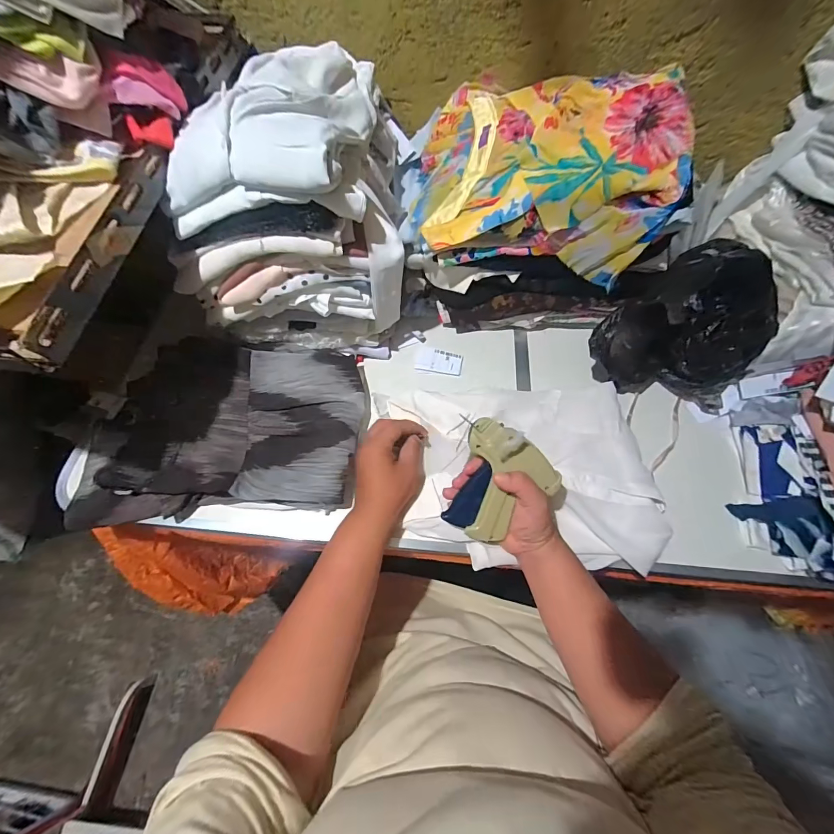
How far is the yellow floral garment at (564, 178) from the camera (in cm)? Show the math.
Edges: (395, 178), (693, 178)
Physical span ≈ 40.4 cm
Span in pixels = 693 − 395 = 298 px
Focal length ≈ 370 px
Depth = focal length × physical span ÷ span in pixels = 370 × 40.4 ÷ 298 = 50.2 cm
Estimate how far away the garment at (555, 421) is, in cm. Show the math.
Edges: (403, 518), (664, 508)
Physical span ≈ 33.5 cm
Span in pixels = √((664 − 403)² + (518 − 508)²) = 261 px
Depth = focal length × physical span ÷ span in pixels = 370 × 33.5 ÷ 261 = 47.5 cm
